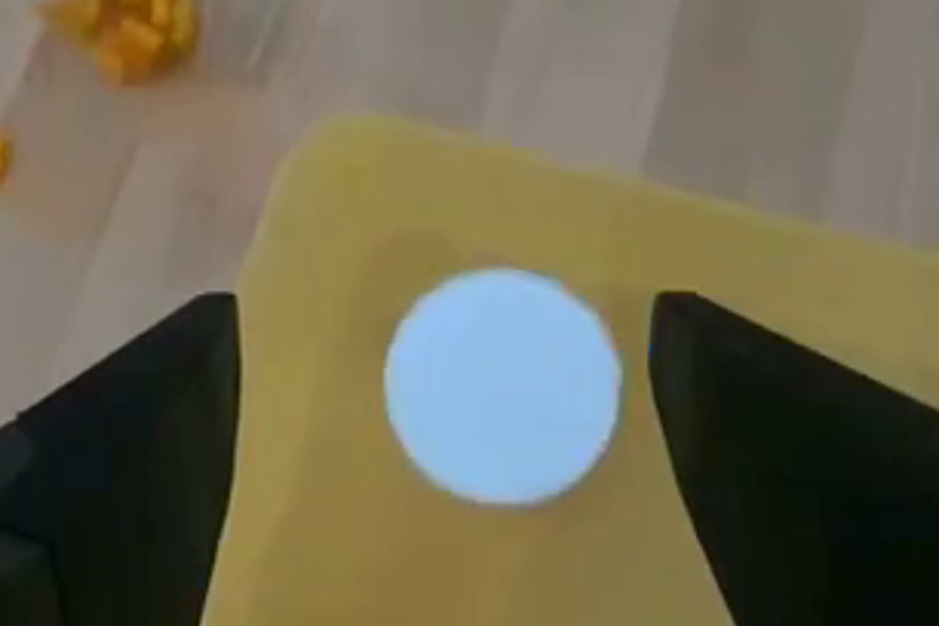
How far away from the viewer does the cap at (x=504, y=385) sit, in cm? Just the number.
19
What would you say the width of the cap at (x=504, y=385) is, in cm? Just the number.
4
